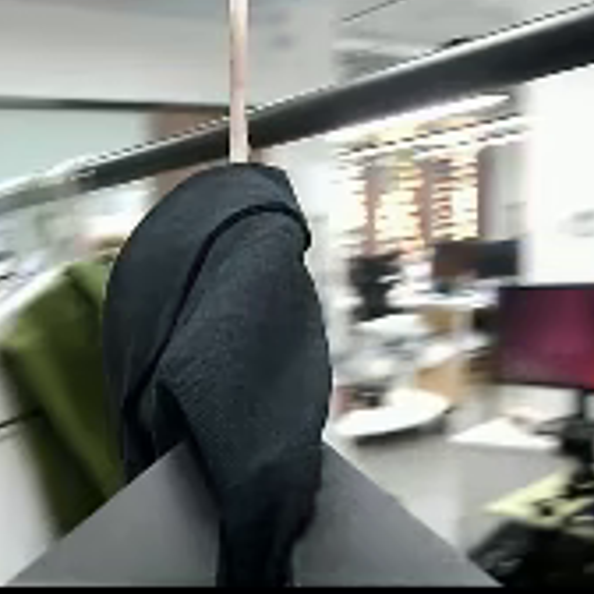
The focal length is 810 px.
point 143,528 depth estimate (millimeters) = 158
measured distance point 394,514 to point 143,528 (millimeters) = 51
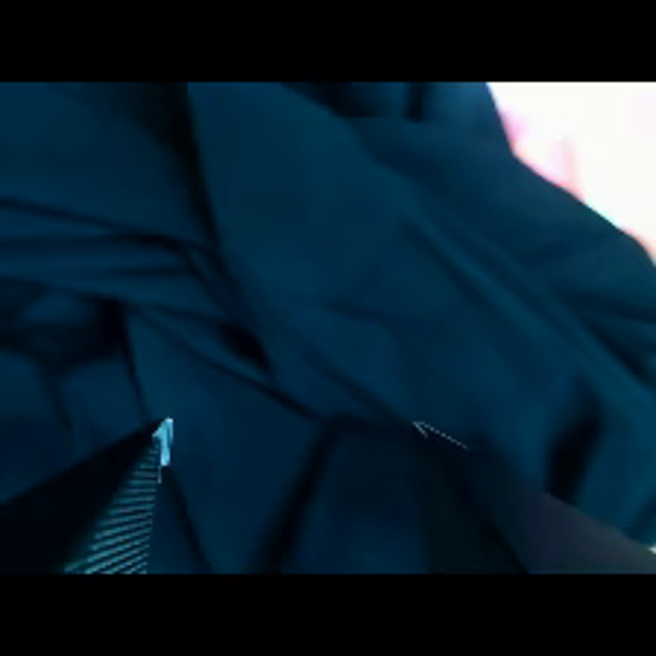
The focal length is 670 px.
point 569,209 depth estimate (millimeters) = 257
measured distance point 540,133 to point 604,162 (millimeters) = 32
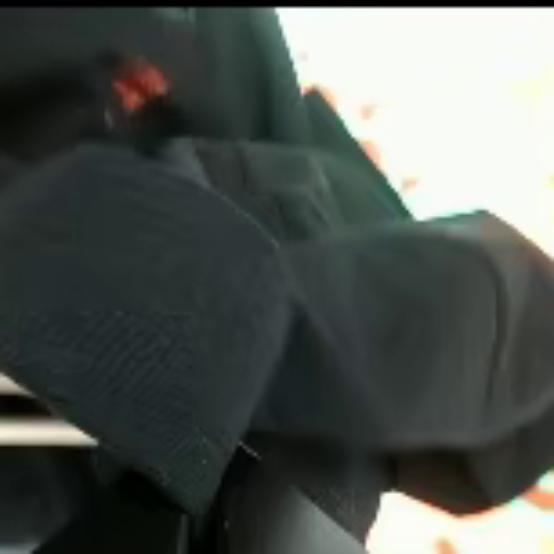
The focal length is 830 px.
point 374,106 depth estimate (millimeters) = 459
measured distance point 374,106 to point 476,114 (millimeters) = 54
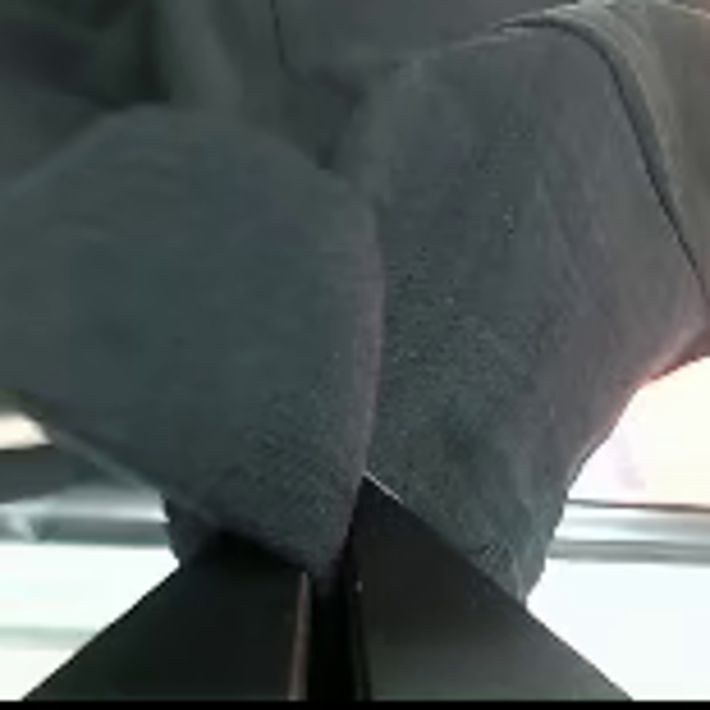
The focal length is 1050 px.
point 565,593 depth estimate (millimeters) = 440
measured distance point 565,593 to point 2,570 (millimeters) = 236
